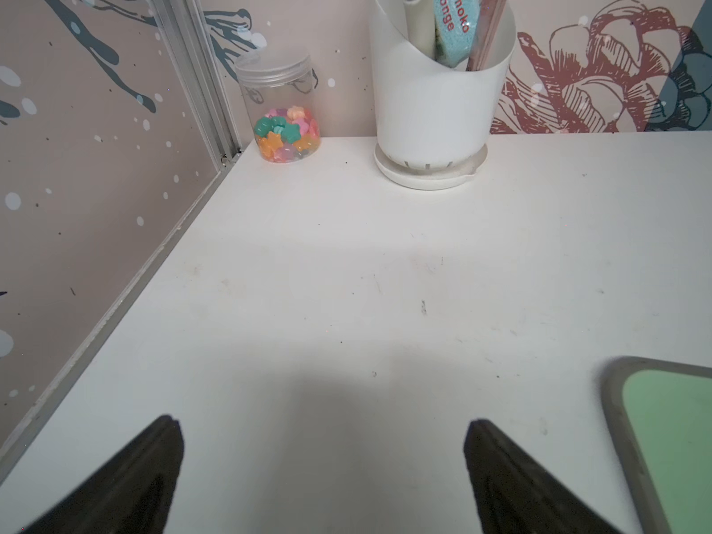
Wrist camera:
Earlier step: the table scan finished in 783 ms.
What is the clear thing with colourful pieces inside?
It is a small clear jar with a lid.
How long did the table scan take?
The table scan took 783 ms.
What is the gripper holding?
Nothing, it's empty.
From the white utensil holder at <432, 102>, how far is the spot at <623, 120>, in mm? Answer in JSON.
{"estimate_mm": 292}
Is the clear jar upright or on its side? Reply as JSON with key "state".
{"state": "upright"}
